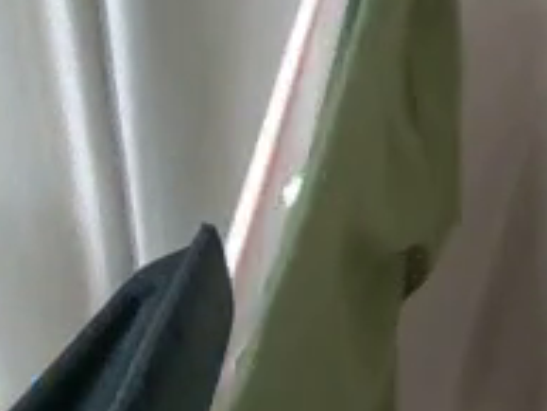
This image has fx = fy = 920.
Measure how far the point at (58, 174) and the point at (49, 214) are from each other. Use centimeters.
Best guess: 4.5 centimeters.

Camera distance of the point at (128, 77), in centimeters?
About 73.0 centimeters.

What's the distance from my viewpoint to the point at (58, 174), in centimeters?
Looks like 78.3 centimeters.

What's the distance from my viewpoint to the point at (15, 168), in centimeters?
That's 77.0 centimeters.

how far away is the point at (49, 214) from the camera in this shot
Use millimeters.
It's about 813 millimeters away.

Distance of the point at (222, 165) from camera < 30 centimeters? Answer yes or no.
No

